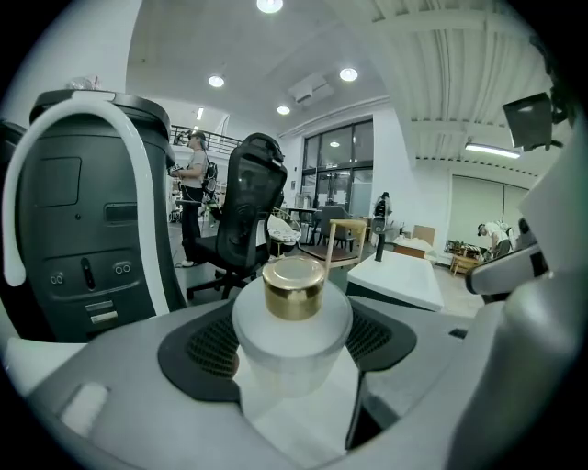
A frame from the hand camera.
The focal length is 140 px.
<question>Between the point at column 378, row 182 and the gold cap near column 295, row 286, how far is it, in centimetres? Answer in a sentence.</question>
<answer>Going straight from the gold cap near column 295, row 286 to the point at column 378, row 182 covers 481.4 cm.</answer>
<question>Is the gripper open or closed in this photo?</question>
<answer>The gripper appears to be partly open, with its dark pads on either side of a frosted container.</answer>
<question>I'm trying to tell which is farther from the camera, the gold cap near column 295, row 286 or the point at column 265, row 213. Answer in a sentence.</question>
<answer>Of the gold cap near column 295, row 286 and the point at column 265, row 213, the camera is farther from the point at column 265, row 213.</answer>
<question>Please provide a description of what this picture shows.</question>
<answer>The picture is a wide-angle view of a bright indoor workspace, with a frosted container topped by a gold lid held close to the camera, a black office chair and dark equipment behind it, and several people in the background.</answer>
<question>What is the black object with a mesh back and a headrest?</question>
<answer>It is an office chair.</answer>
